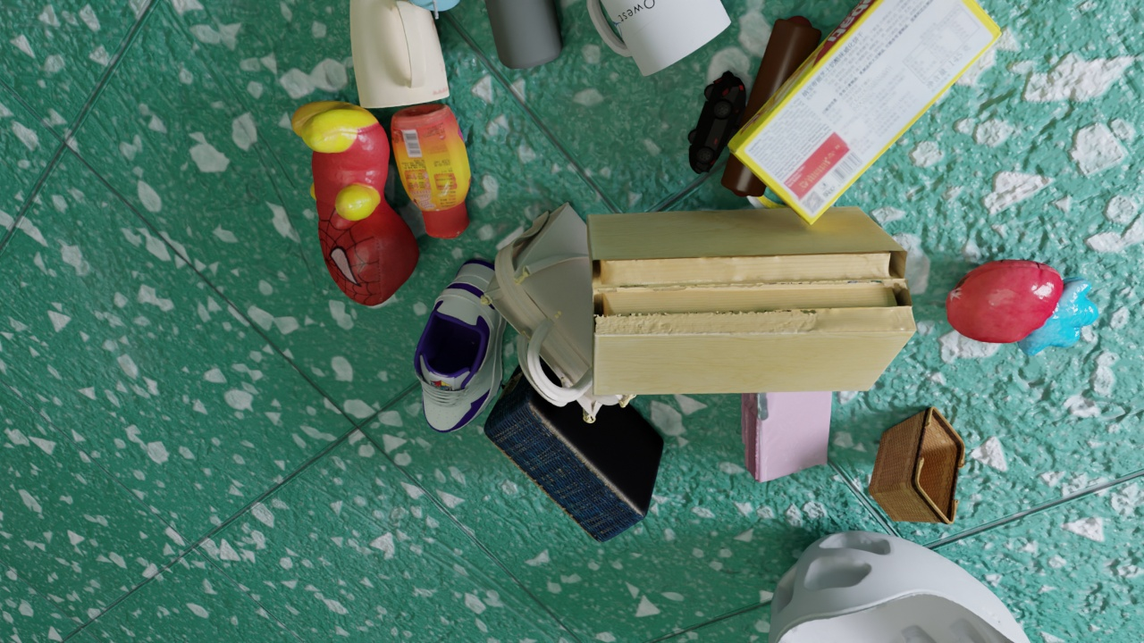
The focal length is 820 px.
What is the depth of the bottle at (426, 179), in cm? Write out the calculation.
Endpoints: (418, 105), (451, 238)
Actual size ~ 14.1 cm
Apparent size = sqrt((451 - 418)**2 + (238 - 105)**2) = 137 px
Depth = focal length * actual size / apparent size = 820 * 14.1 / 137 = 84.4 cm
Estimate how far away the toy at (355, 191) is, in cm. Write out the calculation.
Endpoints: (326, 101), (383, 303)
Actual size ~ 21.8 cm
Apparent size = sqrt((383 - 326)**2 + (303 - 101)**2) = 210 px
Depth = focal length * actual size / apparent size = 820 * 21.8 / 210 = 85.1 cm
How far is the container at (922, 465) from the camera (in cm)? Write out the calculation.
Endpoints: (927, 407), (927, 522)
Actual size ~ 11.6 cm
Apparent size = 522 - 407 = 115 px
Depth = focal length * actual size / apparent size = 820 * 11.6 / 115 = 82.7 cm
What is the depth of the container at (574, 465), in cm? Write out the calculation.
Endpoints: (511, 376), (649, 507)
Actual size ~ 20.9 cm
Apparent size = sqrt((649 - 511)**2 + (507 - 376)**2) = 190 px
Depth = focal length * actual size / apparent size = 820 * 20.9 / 190 = 90.2 cm
